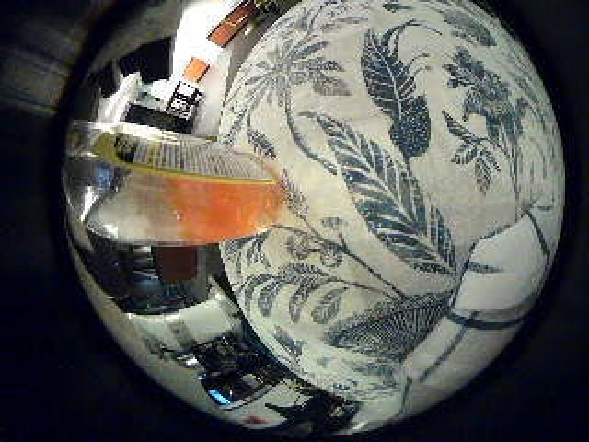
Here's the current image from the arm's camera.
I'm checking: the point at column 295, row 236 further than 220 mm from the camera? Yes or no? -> No
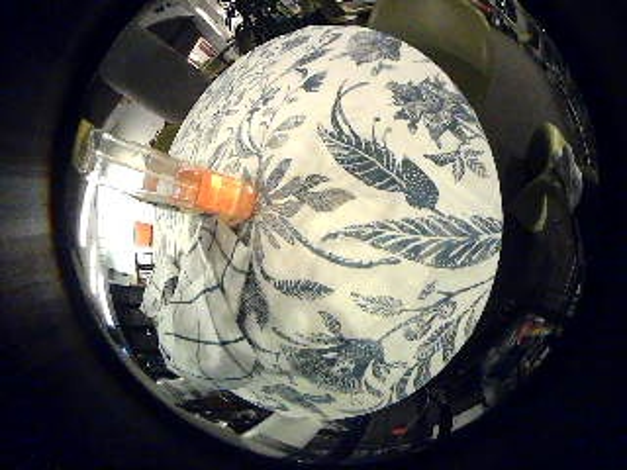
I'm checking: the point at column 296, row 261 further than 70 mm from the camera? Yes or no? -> Yes
